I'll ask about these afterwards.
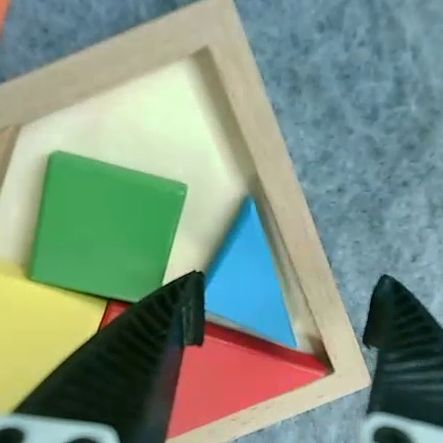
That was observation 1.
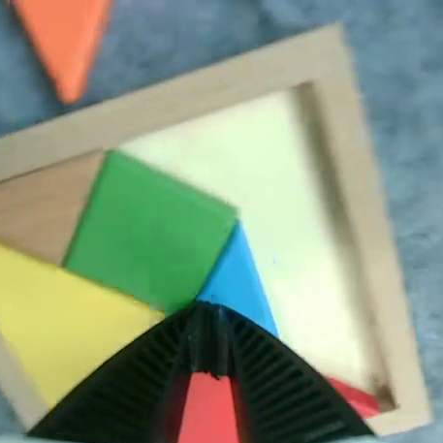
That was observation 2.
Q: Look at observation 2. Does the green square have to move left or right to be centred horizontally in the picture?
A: Right
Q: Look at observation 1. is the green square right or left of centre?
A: Left
